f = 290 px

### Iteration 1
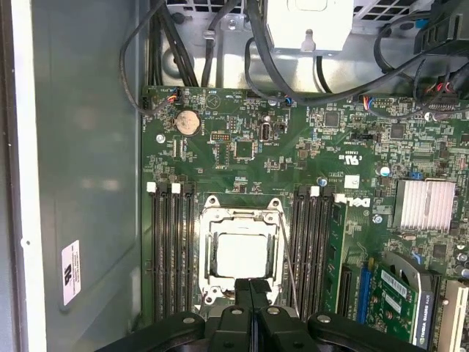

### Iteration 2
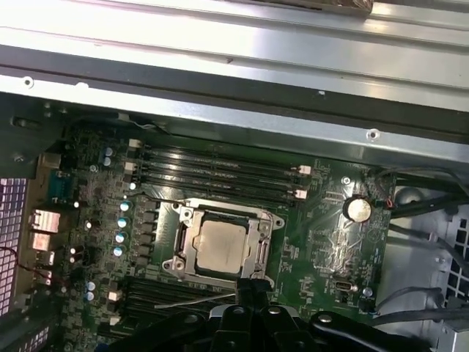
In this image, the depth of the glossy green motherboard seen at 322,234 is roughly twenty-six centimetres.
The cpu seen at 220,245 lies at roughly twenty-six centimetres from the camera.
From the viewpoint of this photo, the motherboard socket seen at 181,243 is twenty-six centimetres away.

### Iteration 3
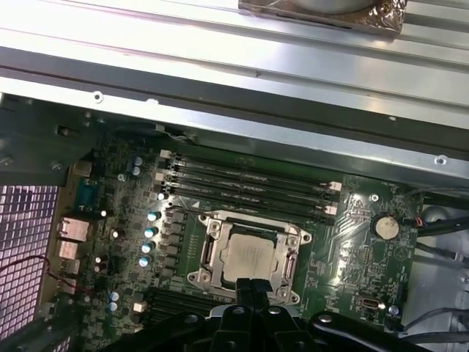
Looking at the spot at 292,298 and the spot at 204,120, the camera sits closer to the spot at 204,120.
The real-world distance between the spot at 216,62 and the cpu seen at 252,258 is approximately twenty centimetres.

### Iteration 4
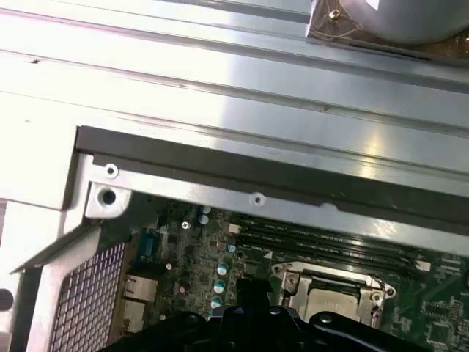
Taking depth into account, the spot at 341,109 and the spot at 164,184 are twenty-three centimetres apart.

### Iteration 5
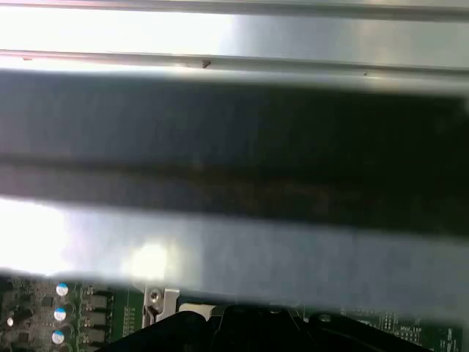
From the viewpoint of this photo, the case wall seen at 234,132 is nineteen centimetres away.
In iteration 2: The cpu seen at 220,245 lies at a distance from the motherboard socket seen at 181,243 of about four centimetres.
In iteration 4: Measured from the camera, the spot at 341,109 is twenty-seven centimetres away.
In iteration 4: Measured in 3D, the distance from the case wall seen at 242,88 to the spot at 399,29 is fourteen centimetres.
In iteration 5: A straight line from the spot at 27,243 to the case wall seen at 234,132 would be fifteen centimetres long.
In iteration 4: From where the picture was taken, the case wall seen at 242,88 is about twenty-seven centimetres away.
